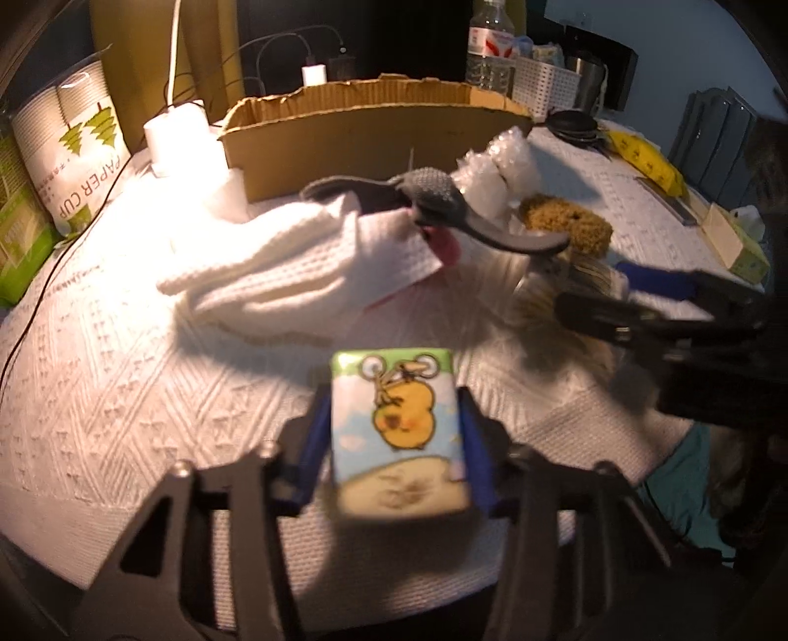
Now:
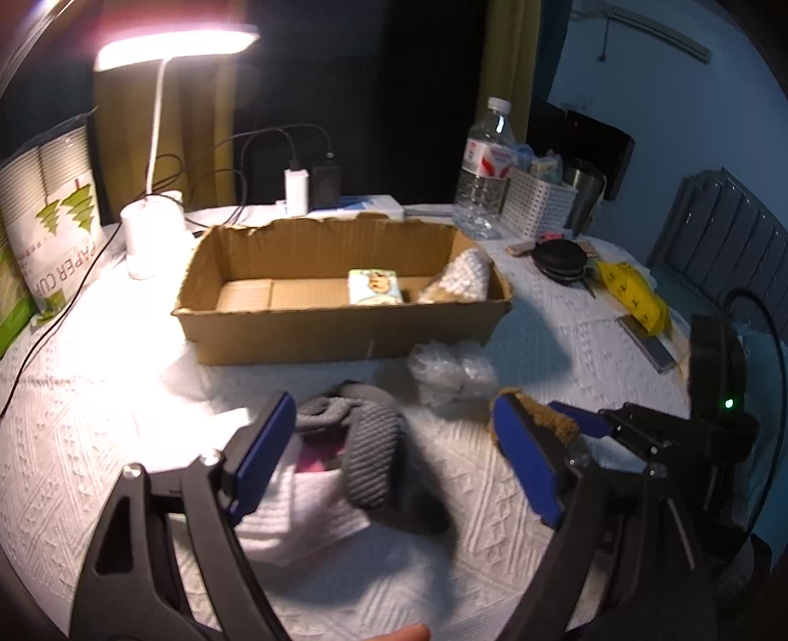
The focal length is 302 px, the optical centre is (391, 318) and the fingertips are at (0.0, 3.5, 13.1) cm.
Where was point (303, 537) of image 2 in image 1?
[373, 273]
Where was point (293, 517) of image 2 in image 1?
[360, 248]
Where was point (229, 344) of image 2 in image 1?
[276, 163]
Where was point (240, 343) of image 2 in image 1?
[286, 161]
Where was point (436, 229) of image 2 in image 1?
[452, 88]
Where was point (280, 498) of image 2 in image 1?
[345, 232]
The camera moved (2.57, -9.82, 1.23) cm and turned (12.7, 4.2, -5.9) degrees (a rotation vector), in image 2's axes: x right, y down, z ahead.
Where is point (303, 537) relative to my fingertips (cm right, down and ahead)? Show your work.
In image 1: (373, 273)
Lens distortion: too large to triangulate
Estimated depth ~ 11.3 cm
Right of the camera ~ -4.2 cm
Down from the camera ~ 10.5 cm
From the fingertips = (right, down, depth) - fingertips = (-4.2, 10.5, 11.3) - (0.0, 3.5, 13.1) = (-4.2, 7.0, -1.8) cm
Would closing now pinch that exact spot? no
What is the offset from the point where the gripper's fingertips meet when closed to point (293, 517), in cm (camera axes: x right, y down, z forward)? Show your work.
In image 1: (360, 248)
Lens distortion: too large to triangulate
Estimated depth ~ 11.5 cm
Right of the camera ~ -4.6 cm
Down from the camera ~ 9.5 cm
From the fingertips = (right, down, depth) - fingertips = (-4.6, 9.5, 11.5) - (0.0, 3.5, 13.1) = (-4.6, 6.0, -1.6) cm
Would closing now pinch that exact spot? no
